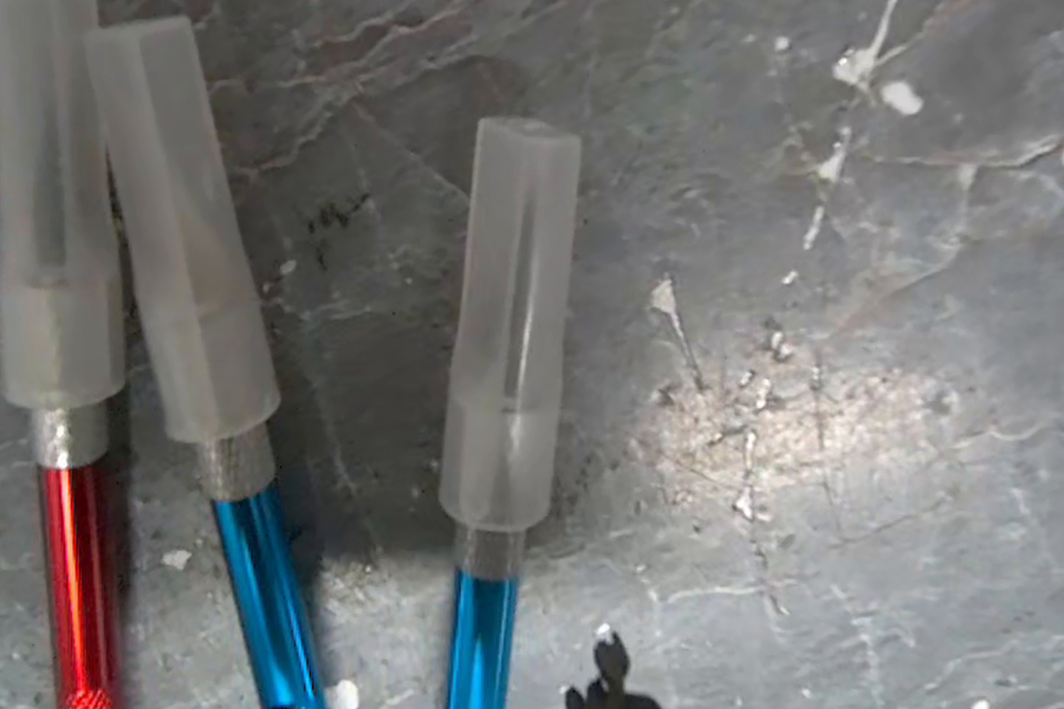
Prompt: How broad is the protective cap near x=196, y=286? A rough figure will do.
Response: I'd put it at 1cm.

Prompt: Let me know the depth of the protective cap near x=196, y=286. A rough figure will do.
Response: I'd say 10cm.

